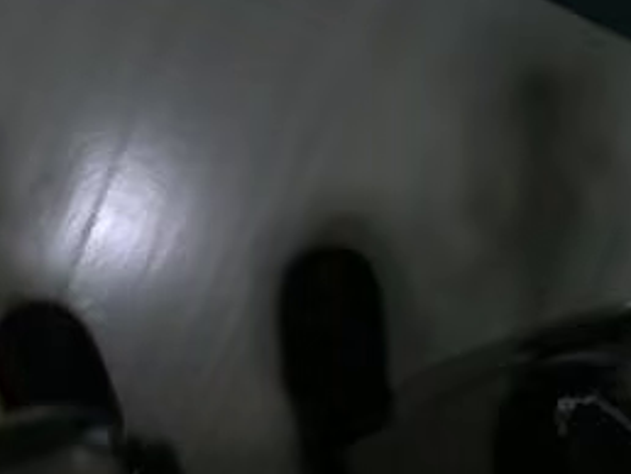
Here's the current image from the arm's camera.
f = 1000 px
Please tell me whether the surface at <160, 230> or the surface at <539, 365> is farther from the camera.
the surface at <160, 230>
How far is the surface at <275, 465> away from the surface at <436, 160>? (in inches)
approx. 9.1 inches
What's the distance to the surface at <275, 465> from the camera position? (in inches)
approx. 26.4 inches
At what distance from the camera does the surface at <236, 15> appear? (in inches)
approx. 25.0 inches
